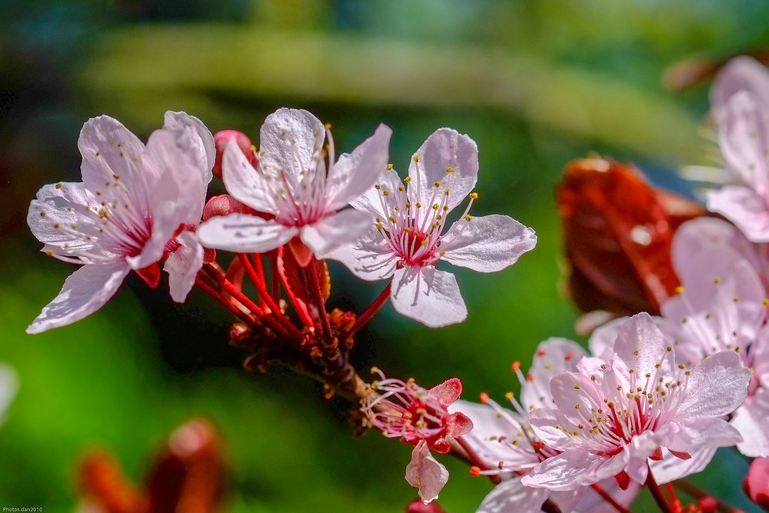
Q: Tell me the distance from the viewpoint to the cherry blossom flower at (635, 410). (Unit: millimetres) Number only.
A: 122
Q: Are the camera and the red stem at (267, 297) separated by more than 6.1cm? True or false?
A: true
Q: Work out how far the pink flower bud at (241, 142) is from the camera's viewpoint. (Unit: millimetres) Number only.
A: 123
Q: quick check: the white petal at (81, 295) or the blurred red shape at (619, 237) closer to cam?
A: white petal
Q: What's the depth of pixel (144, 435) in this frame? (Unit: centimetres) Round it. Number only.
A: 23
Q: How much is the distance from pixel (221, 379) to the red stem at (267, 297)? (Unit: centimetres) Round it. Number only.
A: 12
